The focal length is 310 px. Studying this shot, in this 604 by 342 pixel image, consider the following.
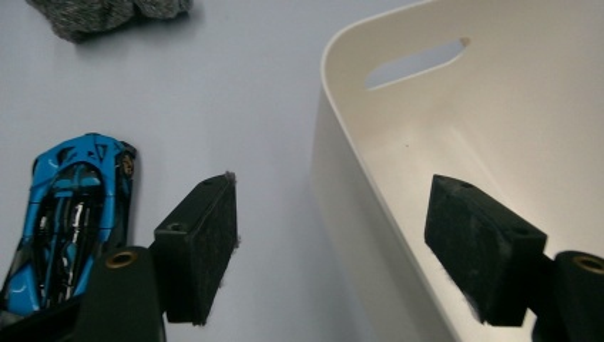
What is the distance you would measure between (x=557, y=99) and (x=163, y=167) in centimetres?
31.3

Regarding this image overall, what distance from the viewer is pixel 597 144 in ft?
0.690

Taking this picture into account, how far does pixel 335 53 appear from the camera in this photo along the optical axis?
171 millimetres

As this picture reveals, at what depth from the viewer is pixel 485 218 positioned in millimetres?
74

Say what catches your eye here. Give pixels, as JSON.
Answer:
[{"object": "wall", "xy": [356, 214]}]

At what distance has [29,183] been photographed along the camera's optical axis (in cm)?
25.7

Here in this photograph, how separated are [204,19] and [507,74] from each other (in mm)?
299

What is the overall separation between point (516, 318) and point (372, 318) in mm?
161

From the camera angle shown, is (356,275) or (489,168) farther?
(489,168)

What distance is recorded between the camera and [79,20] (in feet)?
0.917

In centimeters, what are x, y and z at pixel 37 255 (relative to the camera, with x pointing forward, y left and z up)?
(20.9, 17.9, -5.7)

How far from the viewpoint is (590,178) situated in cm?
21.9

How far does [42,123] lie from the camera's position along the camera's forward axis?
0.279 m

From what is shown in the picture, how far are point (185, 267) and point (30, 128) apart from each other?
30.6cm

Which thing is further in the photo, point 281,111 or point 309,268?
point 281,111

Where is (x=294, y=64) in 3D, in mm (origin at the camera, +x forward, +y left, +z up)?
(319, 7, 111)

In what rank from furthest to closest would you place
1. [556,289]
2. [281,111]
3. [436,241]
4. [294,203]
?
[281,111] > [294,203] > [436,241] > [556,289]

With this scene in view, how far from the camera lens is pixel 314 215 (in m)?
0.259
